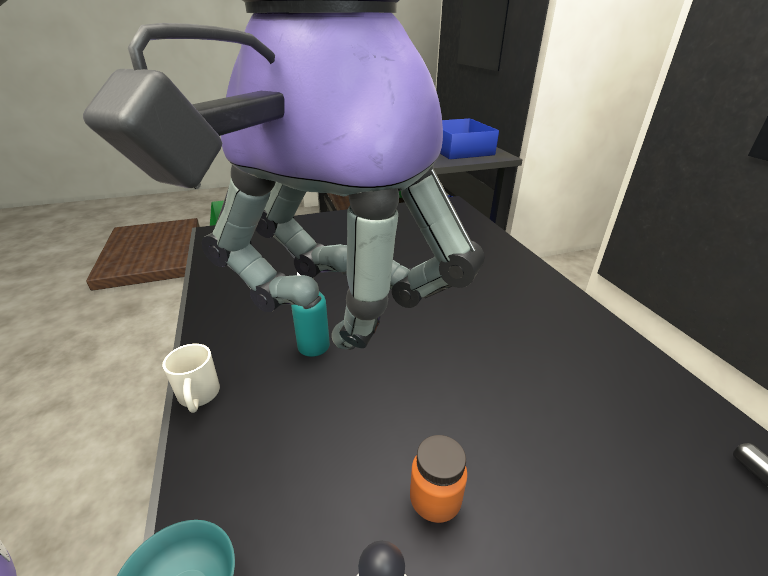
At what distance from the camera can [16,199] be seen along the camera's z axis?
357.9cm

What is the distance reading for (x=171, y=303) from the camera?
2407 mm

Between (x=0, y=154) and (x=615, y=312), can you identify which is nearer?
(x=615, y=312)

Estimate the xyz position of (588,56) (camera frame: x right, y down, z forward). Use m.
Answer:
(1.115, -1.262, 2.202)

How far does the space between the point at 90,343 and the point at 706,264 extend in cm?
299.5

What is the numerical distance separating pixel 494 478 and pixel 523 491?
4.2 cm

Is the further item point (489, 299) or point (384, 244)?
point (489, 299)

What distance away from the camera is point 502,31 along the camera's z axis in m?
2.388

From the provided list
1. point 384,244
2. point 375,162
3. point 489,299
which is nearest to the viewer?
point 375,162

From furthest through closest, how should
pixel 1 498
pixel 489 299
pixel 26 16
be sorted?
pixel 26 16, pixel 1 498, pixel 489 299

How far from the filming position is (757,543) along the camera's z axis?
529 millimetres

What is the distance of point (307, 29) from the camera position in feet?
0.420

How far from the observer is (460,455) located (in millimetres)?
522

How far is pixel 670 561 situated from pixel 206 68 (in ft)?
13.785

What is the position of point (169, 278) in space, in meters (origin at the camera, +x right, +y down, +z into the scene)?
(-1.391, -0.062, 2.620)

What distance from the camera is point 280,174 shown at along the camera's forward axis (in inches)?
6.02

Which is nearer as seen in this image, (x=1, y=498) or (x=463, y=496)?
(x=463, y=496)

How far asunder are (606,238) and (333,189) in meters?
2.506

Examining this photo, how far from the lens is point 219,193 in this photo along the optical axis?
12.860 ft

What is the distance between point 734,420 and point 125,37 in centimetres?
430.7

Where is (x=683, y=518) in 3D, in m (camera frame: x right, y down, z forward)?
(0.412, 0.317, 0.555)

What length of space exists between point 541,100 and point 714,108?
2.724ft

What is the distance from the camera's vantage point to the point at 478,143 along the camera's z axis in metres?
1.970
